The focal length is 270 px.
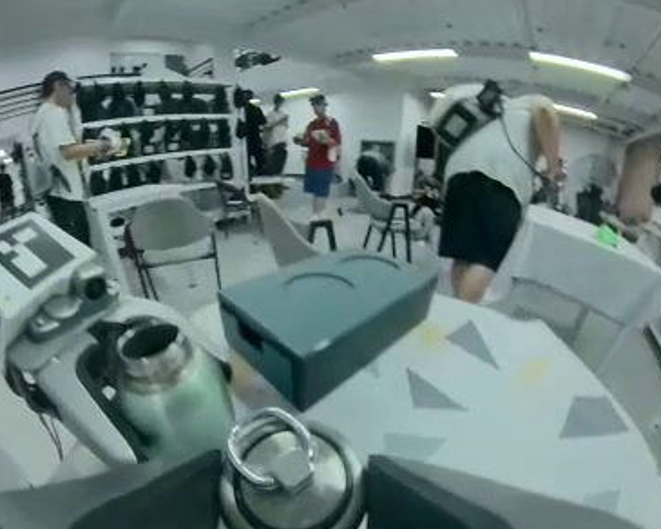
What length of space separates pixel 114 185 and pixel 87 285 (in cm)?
299.9

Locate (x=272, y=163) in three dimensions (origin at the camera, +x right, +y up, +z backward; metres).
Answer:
(-0.787, 1.436, -3.768)

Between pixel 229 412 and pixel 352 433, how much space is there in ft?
0.38

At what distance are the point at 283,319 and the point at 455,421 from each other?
0.19 m

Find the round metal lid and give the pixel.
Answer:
(290, 490)

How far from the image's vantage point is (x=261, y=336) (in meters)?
0.24

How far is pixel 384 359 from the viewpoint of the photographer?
30.3 cm

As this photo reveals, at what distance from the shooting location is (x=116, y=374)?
0.12m

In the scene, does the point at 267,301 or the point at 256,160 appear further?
the point at 256,160

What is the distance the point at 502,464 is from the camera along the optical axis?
0.580ft

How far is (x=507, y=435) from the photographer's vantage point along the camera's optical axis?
205mm

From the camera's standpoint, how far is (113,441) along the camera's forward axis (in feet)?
0.32

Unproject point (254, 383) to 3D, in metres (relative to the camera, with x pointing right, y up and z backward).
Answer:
(-0.078, -0.122, -0.255)

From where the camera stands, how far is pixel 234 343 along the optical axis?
289 mm

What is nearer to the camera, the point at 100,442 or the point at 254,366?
the point at 100,442

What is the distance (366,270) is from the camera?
1.179 feet

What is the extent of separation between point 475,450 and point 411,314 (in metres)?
0.18

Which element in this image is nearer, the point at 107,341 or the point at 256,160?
the point at 107,341
